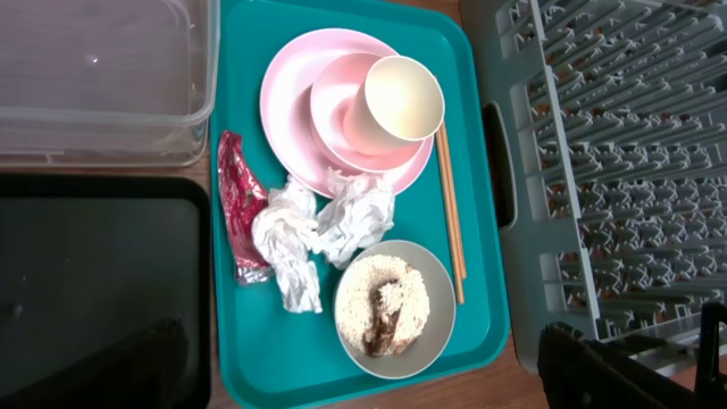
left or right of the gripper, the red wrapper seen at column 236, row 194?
left
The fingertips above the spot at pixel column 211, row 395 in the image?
yes
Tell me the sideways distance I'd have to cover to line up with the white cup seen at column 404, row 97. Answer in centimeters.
3.5 right
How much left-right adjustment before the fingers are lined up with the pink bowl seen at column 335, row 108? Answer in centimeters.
3.0 left
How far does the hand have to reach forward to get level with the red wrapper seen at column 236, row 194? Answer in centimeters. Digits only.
21.5
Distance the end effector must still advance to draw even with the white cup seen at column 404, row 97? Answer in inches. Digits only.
10.4
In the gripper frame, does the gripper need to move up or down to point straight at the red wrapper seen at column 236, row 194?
down
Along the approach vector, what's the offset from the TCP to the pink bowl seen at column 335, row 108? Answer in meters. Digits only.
0.312
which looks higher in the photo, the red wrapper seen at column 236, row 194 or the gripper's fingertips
the red wrapper seen at column 236, row 194
